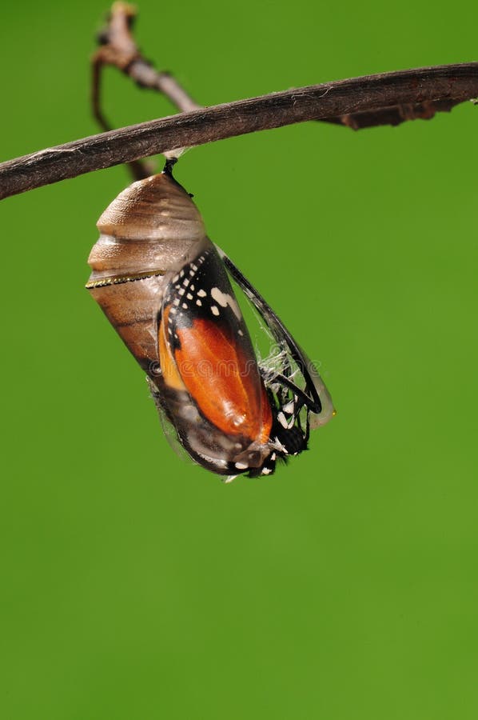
Tell me how far into the scene the chrysalis shell seen at [201, 335] sits, measured from the camera. Give it in inches. Round it. Tell me briefly.
Answer: It's 4 inches away.
From the camera, how far is the point at [130, 203]? Give it in inches. Round it. Tell me briefly.
Answer: Maybe 4 inches.
Please tell me the depth of the point at [226, 311] as seen from the camera. Give it in inches. Round it. Tell me briefly.
Answer: 4 inches or so.
Estimate the camera's range to the point at [436, 87]. Give it in inches. Round it. Tell me briefly.
Answer: Depth: 3 inches.
Find the depth of the point at [100, 273]. Give it in inches. Round it. Tell me briefly.
Answer: The point at [100, 273] sits about 4 inches away.
